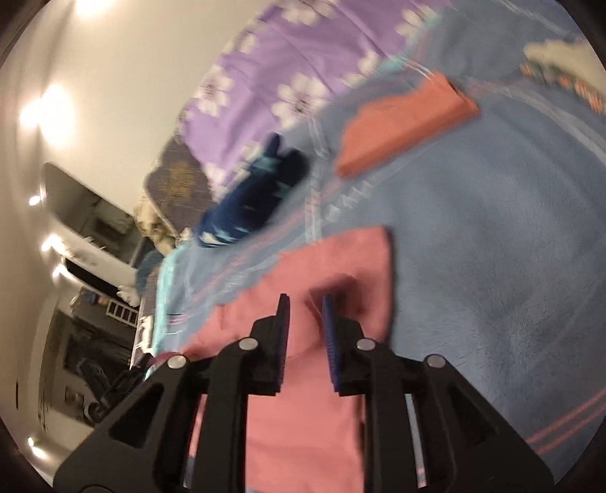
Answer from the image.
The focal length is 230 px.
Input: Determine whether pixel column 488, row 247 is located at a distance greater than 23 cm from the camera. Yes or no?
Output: No
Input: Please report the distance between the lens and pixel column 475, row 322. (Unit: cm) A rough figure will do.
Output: About 11 cm.
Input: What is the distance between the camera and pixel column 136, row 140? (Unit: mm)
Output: Its depth is about 1097 mm.
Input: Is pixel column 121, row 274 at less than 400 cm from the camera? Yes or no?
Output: Yes
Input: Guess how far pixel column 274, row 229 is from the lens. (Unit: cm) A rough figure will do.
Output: About 37 cm.
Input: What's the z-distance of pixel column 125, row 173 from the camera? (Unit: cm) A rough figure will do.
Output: It's 128 cm away.
